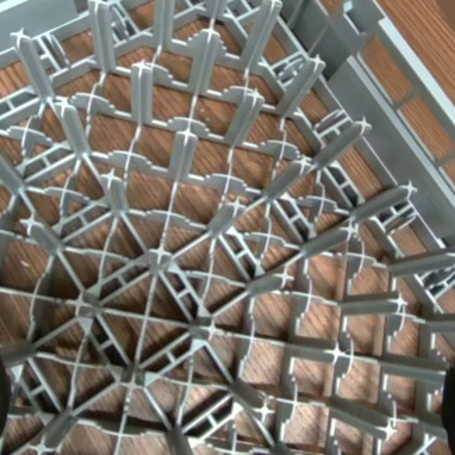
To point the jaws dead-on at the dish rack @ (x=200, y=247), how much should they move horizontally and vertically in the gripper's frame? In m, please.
0.021 to the left, 0.101 down
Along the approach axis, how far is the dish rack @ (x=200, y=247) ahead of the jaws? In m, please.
0.234
